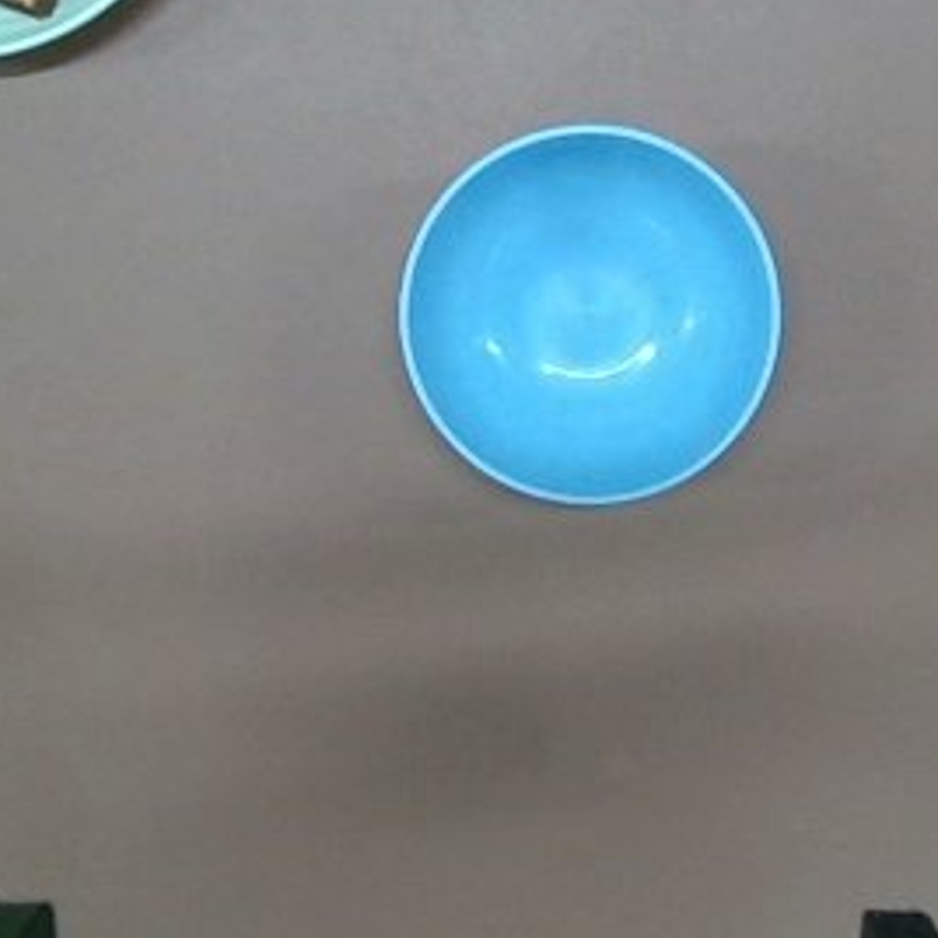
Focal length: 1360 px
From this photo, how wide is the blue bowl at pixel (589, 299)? 140 millimeters
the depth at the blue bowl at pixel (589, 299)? 524 millimeters
